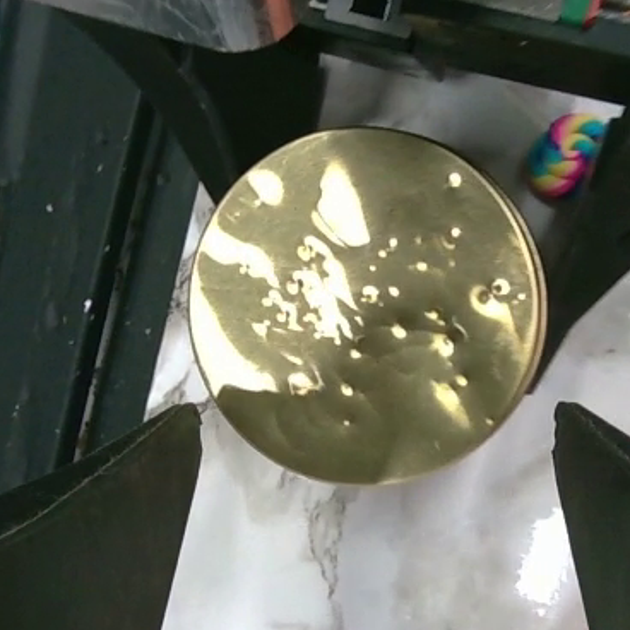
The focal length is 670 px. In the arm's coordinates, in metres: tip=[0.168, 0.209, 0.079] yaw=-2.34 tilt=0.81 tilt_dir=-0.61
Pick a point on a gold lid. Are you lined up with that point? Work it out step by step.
Gold lid: pixel (368, 302)
Where the gripper would land if lowered straight down: (376, 419)
Error right in the picture ≈ -0.002 m
Error up in the picture ≈ 0.026 m
Picture right, in the arm's axes = (cos(yaw), sin(yaw)) = (cos(-2.34), sin(-2.34)) = (-0.696, -0.718)
Picture up, in the arm's axes = (-sin(yaw), cos(yaw)) = (0.718, -0.696)
Move = error right * picture right + error up * picture up = -0.002 * (-0.696, -0.718) + 0.026 * (0.718, -0.696) = (0.020, -0.017) m
Goal = tip + move = (0.168, 0.209) + (0.020, -0.017) = (0.188, 0.192) m
Distance to move = sqrt(0.020^2 + (-0.017)^2) = 0.026 m
Lined up (within 0.02 m)? 0.026 >= 0.02, so no
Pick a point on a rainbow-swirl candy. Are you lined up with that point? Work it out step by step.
Rainbow-swirl candy: pixel (562, 156)
Where the gripper would land if lowered straight down: (376, 419)
Error right in the picture ≈ 0.045 m
Error up in the picture ≈ 0.067 m
Picture right, in the arm's axes = (cos(yaw), sin(yaw)) = (cos(-2.34), sin(-2.34)) = (-0.696, -0.718)
Picture up, in the arm's axes = (-sin(yaw), cos(yaw)) = (0.718, -0.696)
Move = error right * picture right + error up * picture up = 0.045 * (-0.696, -0.718) + 0.067 * (0.718, -0.696) = (0.017, -0.079) m
Goal = tip + move = (0.168, 0.209) + (0.017, -0.079) = (0.185, 0.130) m
Distance to move = sqrt(0.017^2 + (-0.079)^2) = 0.081 m
Lined up (within 0.02 m)? 0.081 >= 0.02, so no
